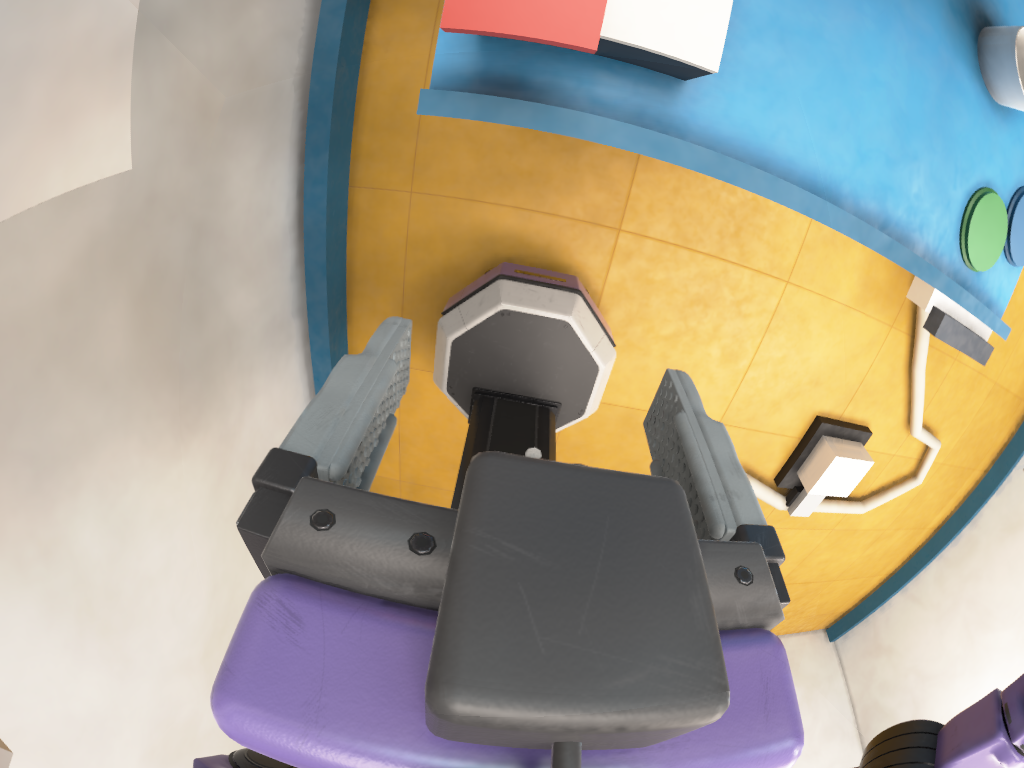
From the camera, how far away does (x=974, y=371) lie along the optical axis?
1.215 m

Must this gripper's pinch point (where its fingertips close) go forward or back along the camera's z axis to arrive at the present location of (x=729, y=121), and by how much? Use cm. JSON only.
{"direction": "forward", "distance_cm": 10.2}

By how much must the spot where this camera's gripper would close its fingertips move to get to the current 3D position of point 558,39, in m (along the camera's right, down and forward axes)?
(0.014, -0.167, 0.003)

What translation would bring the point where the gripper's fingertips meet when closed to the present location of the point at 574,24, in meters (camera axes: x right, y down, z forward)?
(0.022, -0.174, -0.003)

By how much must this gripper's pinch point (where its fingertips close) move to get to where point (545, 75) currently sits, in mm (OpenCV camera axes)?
(16, -225, 99)

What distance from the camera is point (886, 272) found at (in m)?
1.065

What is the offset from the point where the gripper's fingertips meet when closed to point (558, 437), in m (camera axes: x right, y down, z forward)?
(0.165, 0.204, 1.413)

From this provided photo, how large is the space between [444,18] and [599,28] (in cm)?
7.8

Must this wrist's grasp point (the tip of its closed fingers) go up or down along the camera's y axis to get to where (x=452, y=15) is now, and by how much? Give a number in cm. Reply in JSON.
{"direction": "up", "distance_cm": 18.2}

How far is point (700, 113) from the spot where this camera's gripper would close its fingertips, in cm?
26.8

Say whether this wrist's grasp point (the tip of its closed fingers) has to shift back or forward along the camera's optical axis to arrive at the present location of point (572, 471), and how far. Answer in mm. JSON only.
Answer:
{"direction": "back", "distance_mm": 103}

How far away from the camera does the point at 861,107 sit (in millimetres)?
224

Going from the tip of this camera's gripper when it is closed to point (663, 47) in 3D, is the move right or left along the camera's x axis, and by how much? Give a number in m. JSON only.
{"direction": "right", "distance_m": 0.082}

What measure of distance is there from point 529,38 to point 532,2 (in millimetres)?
20

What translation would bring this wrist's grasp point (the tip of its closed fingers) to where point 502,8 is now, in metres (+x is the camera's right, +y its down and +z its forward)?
(-0.014, -0.183, -0.006)

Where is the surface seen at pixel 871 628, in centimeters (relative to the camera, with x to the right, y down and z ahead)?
(314.5, 213.9, 230.8)

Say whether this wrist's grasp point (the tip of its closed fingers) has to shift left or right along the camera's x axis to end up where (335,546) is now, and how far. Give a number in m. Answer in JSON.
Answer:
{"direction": "left", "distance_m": 0.038}

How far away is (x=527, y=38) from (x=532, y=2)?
0.068ft

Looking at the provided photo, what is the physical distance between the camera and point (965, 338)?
79.2 centimetres

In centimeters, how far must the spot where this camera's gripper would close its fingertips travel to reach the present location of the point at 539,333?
90.5
